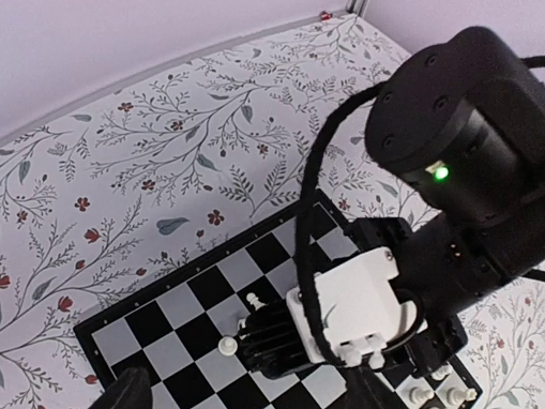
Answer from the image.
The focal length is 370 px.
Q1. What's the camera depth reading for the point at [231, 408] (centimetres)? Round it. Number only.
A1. 26

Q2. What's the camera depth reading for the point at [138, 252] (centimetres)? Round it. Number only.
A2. 33

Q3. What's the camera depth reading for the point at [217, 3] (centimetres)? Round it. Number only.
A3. 48

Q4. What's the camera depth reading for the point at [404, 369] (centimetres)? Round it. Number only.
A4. 30

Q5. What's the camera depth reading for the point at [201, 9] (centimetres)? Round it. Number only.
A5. 48

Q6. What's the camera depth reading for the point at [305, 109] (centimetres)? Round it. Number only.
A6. 47

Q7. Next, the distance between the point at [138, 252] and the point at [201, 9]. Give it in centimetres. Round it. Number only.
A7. 36

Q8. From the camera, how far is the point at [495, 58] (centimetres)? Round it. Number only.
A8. 10

